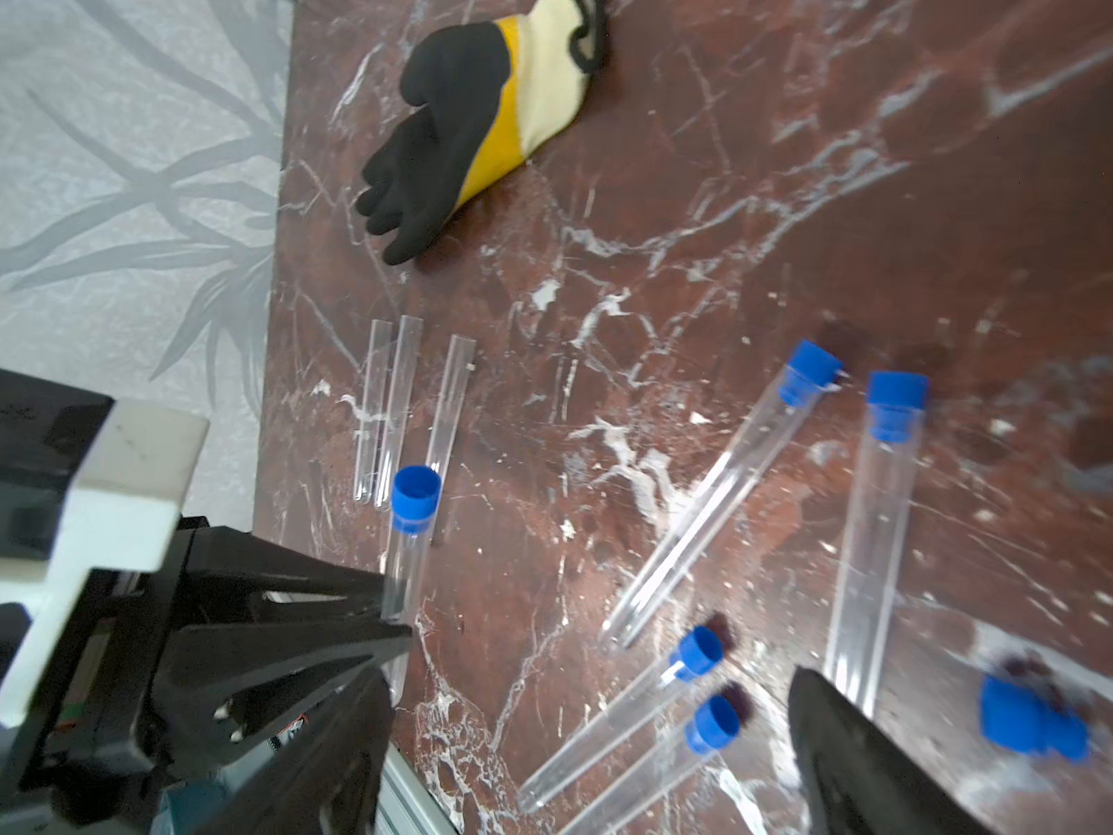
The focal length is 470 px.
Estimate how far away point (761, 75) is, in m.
0.189
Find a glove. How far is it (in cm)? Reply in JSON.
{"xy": [496, 79], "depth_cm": 28.0}
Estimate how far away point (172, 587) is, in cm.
16.0
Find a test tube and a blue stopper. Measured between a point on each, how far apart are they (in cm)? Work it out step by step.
Test tube: at (788, 401), depth ≈ 16.8 cm
Blue stopper: at (714, 726), depth ≈ 18.1 cm
Gap across the image ≈ 11.9 cm
Depth gap = 18.1 − 16.8 = 1.3 cm
Total distance = √(gap across the image² + depth gap²) = √(11.9² + 1.3²) = 12.0 cm
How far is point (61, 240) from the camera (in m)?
0.530
